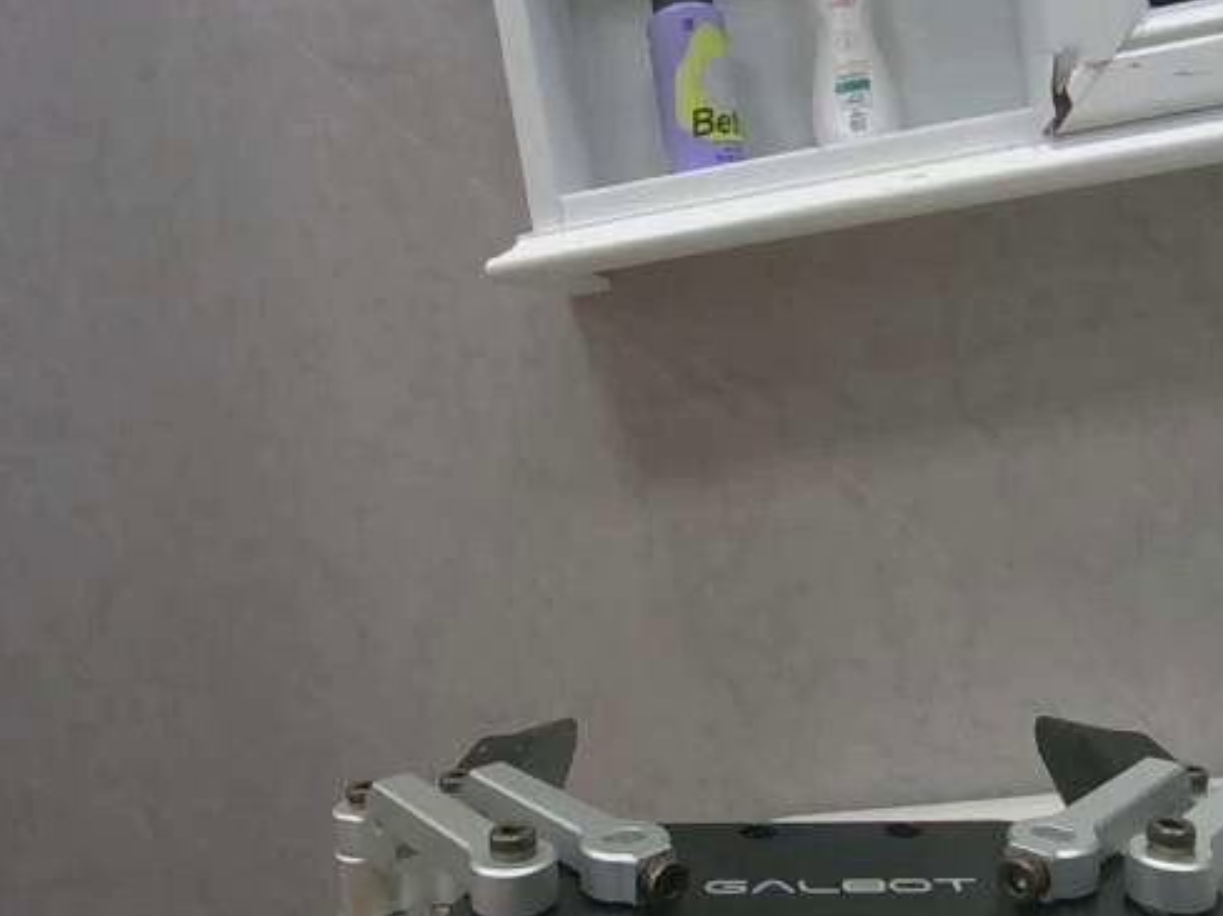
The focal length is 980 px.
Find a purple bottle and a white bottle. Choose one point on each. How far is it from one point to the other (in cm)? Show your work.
Purple bottle: at (699, 116), depth ≈ 53.4 cm
White bottle: at (856, 96), depth ≈ 53.9 cm
Offset in the image plane ≈ 8.8 cm
Depth offset = 53.9 - 53.4 = 0.5 cm
Total distance = sqrt(offset in the image plane^2 + depth offset^2) = sqrt(8.8^2 + 0.5^2) = 8.8 cm
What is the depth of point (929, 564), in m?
0.627
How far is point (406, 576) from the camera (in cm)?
68.0
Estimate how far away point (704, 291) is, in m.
0.622
